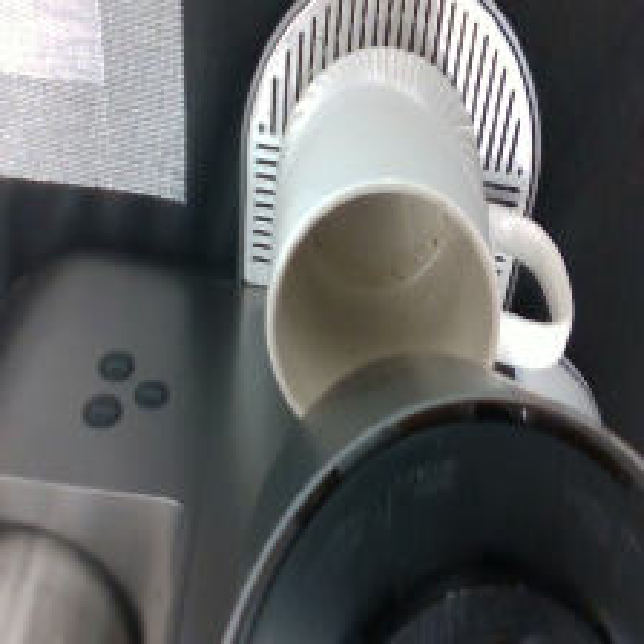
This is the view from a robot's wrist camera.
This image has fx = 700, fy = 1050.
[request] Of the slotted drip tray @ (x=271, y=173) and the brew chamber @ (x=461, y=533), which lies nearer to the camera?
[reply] the brew chamber
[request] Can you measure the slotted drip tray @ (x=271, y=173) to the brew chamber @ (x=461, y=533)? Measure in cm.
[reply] 24.9 cm
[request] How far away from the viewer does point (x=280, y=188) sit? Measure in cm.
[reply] 32.3 cm
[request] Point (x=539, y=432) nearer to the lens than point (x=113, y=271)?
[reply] yep
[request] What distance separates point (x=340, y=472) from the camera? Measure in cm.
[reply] 12.0 cm
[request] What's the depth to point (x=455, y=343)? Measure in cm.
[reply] 32.4 cm
